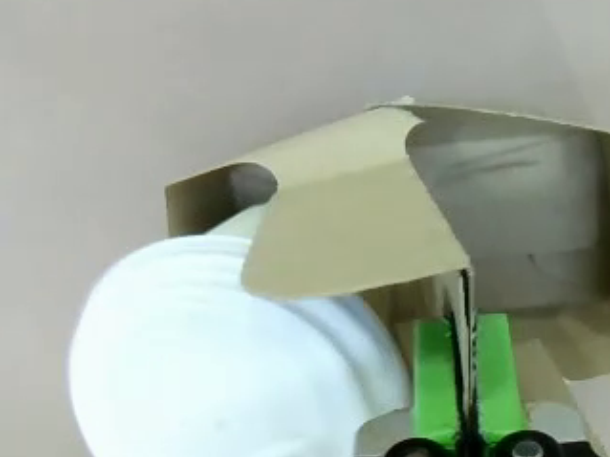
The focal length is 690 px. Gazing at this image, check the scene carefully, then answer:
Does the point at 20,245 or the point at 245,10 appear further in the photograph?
the point at 20,245

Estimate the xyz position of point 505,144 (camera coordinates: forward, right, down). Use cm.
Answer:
(30.9, 9.2, -3.9)

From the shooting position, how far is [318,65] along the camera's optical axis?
1.059 ft

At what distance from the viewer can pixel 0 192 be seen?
0.370 meters

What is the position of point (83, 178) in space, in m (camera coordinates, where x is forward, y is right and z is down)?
(0.357, -0.119, -0.025)

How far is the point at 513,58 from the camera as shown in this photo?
0.995 feet

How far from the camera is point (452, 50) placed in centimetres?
30.9

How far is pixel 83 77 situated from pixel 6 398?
0.643 ft

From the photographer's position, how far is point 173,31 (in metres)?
0.335

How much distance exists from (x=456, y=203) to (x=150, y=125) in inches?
6.18

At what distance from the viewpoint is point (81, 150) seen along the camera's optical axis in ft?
1.165

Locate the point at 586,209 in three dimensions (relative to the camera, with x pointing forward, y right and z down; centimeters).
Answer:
(30.6, 13.1, -0.8)

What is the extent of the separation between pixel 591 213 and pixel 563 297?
0.043 m

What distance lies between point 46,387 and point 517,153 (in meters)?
0.290

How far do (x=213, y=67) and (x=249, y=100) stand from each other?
0.082 ft

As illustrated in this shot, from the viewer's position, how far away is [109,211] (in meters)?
0.356

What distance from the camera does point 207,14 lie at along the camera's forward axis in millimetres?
330

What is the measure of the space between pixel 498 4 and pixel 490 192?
0.290 ft

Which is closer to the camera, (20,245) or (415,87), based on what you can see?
(415,87)

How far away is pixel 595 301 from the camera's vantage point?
311 mm
